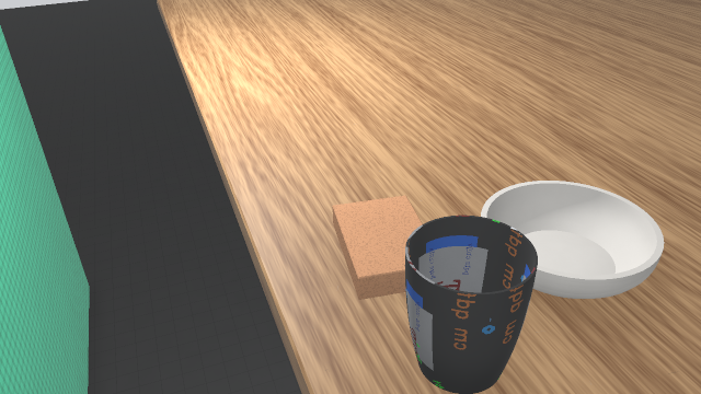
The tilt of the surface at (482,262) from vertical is 4°.
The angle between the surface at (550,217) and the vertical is 50°.
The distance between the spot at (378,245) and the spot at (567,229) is 6 in.
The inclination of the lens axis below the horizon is 32°.
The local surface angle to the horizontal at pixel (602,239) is 33°.
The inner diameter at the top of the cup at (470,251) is 3 in.
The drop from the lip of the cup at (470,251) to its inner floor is 3 in.
